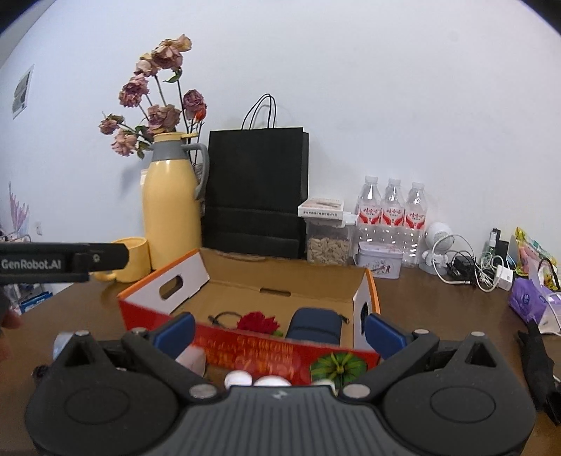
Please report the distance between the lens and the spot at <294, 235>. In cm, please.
~61.2 cm.
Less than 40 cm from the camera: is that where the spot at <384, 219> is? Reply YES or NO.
NO.
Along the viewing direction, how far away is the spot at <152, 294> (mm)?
~359 mm.
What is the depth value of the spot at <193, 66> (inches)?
~25.2 in.
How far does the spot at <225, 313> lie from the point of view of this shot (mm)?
~412 mm.
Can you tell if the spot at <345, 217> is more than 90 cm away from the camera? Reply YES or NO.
NO.
